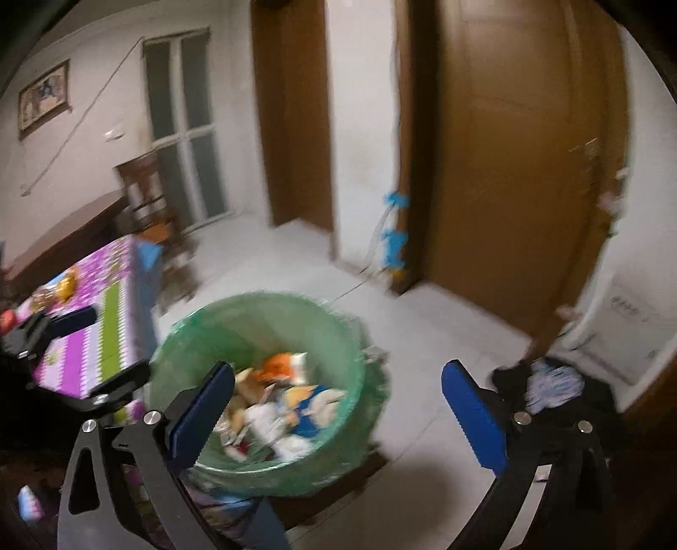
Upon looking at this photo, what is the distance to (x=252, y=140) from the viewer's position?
75.70 inches

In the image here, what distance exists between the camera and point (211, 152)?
7.006ft

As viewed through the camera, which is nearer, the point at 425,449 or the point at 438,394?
the point at 425,449

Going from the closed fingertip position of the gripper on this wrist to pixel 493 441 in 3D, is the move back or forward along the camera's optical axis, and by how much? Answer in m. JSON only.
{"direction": "back", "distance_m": 0.071}

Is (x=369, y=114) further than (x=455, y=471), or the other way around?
(x=369, y=114)

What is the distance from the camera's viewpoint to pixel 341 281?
158.1cm

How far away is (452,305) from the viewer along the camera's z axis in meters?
1.352

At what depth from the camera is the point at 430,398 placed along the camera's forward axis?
37.01 inches

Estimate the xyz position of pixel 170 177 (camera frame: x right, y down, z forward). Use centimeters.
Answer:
(-162.6, -106.5, 196.5)

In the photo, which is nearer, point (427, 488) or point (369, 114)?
point (427, 488)

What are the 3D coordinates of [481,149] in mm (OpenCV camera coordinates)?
(649, -618, 921)

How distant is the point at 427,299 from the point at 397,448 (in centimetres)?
85.8

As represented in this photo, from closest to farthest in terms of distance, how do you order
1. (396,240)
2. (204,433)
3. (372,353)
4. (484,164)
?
1. (204,433)
2. (372,353)
3. (484,164)
4. (396,240)

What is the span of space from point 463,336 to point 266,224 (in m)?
1.969

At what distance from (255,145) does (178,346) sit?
2154 millimetres

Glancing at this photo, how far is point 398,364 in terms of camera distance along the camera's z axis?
1.090 m

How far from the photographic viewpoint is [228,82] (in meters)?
1.799

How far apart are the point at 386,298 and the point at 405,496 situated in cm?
103.0

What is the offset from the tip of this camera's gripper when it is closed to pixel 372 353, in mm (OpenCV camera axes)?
(32, 29, 117)

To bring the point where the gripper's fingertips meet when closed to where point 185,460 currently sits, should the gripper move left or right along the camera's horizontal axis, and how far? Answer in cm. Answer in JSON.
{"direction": "left", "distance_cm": 4.8}

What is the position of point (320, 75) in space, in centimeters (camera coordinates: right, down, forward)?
(-11.9, -142.0, 130.6)

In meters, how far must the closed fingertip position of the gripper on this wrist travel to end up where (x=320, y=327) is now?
0.183

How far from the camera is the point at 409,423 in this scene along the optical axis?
2.825 feet

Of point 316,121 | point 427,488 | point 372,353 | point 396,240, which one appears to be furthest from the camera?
point 316,121

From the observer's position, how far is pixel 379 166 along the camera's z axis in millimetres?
1141

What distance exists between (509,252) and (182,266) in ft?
7.410

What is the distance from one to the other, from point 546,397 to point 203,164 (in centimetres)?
306.8
